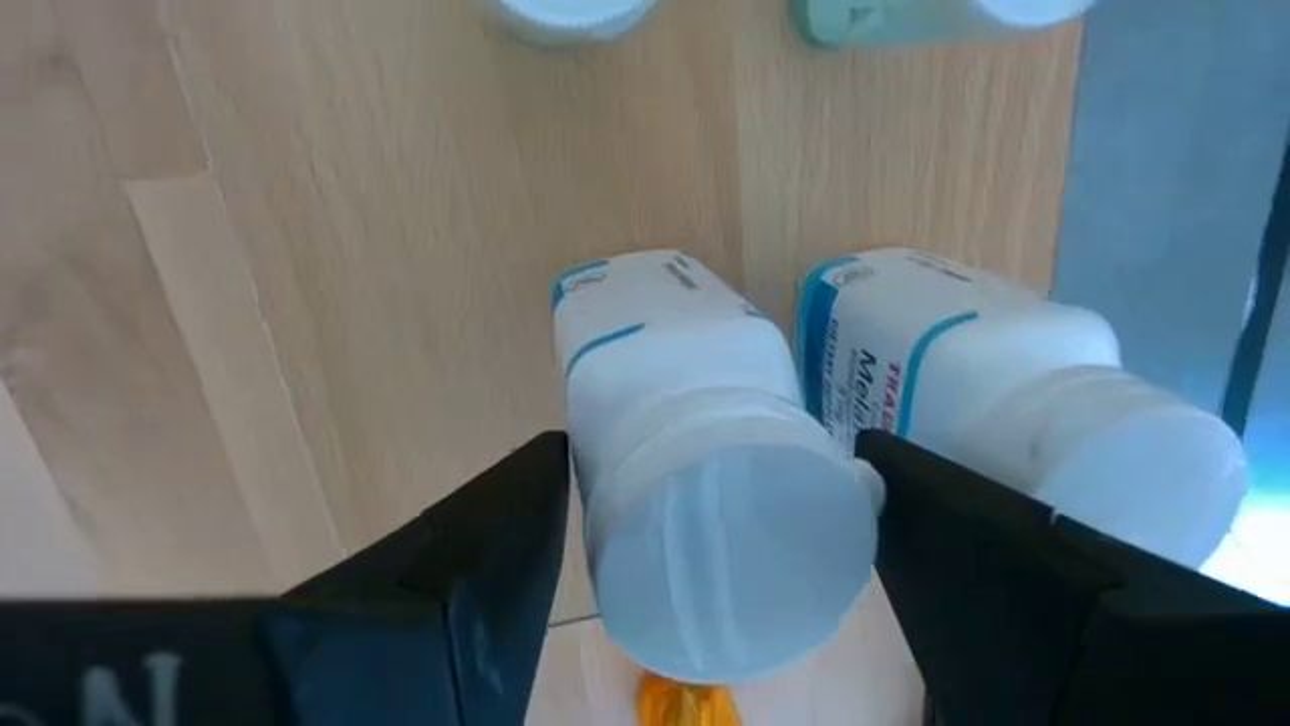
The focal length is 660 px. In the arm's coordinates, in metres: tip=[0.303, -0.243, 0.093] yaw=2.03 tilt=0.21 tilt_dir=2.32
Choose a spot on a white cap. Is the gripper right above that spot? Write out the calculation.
White cap: pixel (732, 521)
Going straight down, the gripper lands at: (705, 474)
Gap right in the picture ≈ -0.005 m (as if seen from straight overhead; perspective puts the point's pixel right of the landing spot)
Gap up in the picture ≈ 0.007 m (as if seen from straight overhead; perspective puts the point's pixel below the landing spot)
Picture right, in the arm's axes = (cos(yaw), sin(yaw)) = (cos(2.03), sin(2.03)) = (-0.443, 0.896)
Picture up, in the arm's axes = (-sin(yaw), cos(yaw)) = (-0.896, -0.443)
Move = gap right × picture right + gap up × picture up = -0.005 × (-0.443, 0.896) + 0.007 × (-0.896, -0.443) = (-0.004, -0.008) m
Goal = tip + move = (0.303, -0.243) + (-0.004, -0.008) = (0.299, -0.251) m
Distance to move = √((-0.004)² + (-0.008)²) = 0.009 m
Lined up (within 0.02 m)? 0.009 < 0.02, so yes
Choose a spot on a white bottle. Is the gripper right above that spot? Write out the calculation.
White bottle: pixel (952, 361)
Going straight down, the gripper lands at: (705, 474)
Gap right in the picture ≈ 0.041 m
Gap up in the picture ≈ 0.018 m
Picture right, in the arm's axes = (cos(yaw), sin(yaw)) = (cos(2.03), sin(2.03)) = (-0.443, 0.896)
Picture up, in the arm's axes = (-sin(yaw), cos(yaw)) = (-0.896, -0.443)
Move = gap right × picture right + gap up × picture up = 0.041 × (-0.443, 0.896) + 0.018 × (-0.896, -0.443) = (-0.034, 0.029) m
Goal = tip + move = (0.303, -0.243) + (-0.034, 0.029) = (0.269, -0.214) m
Distance to move = √((-0.034)² + 0.029²) = 0.045 m
Lined up (within 0.02 m)? 0.045 ≥ 0.02, so no
